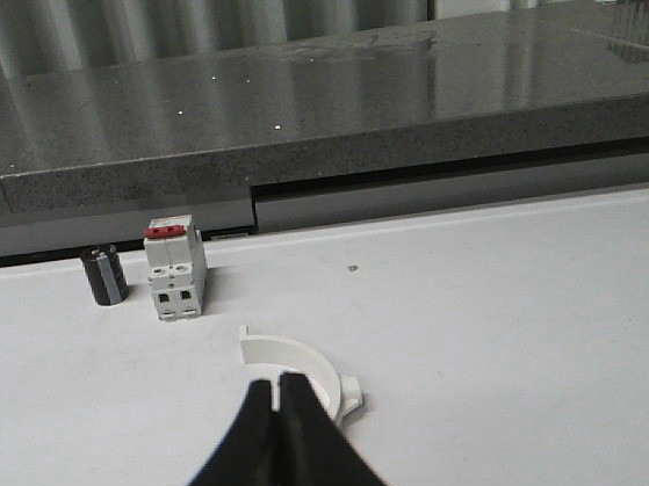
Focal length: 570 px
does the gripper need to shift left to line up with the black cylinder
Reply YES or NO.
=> YES
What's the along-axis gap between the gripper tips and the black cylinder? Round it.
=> 35 centimetres
